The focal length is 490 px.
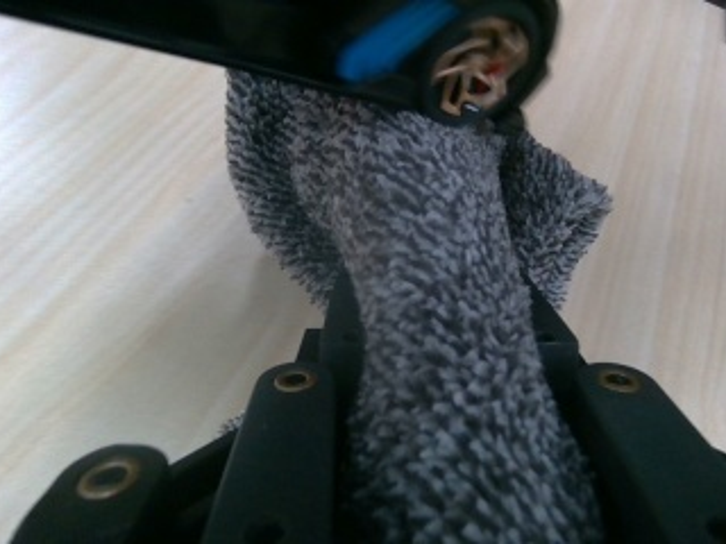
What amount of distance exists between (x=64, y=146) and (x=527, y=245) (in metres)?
0.166

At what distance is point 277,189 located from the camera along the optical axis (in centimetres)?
11.8

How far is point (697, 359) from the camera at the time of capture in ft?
0.582

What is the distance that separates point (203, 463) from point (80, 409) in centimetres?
8.9

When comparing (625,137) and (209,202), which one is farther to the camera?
(625,137)

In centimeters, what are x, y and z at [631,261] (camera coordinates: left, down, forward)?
(-10.9, -0.4, 19.5)

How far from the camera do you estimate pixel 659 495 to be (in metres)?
0.050

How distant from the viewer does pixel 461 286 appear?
0.071 metres

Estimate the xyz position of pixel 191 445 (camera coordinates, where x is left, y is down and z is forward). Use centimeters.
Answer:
(4.8, 4.9, 13.9)

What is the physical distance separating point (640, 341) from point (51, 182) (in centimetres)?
21.8

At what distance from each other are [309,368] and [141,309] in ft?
0.324

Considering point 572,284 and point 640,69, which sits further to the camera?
point 640,69

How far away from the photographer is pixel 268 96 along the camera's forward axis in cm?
10.9

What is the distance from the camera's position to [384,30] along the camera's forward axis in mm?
66

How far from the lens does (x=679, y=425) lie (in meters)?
0.061

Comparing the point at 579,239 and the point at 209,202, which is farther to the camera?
the point at 209,202

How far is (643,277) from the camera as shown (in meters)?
0.192
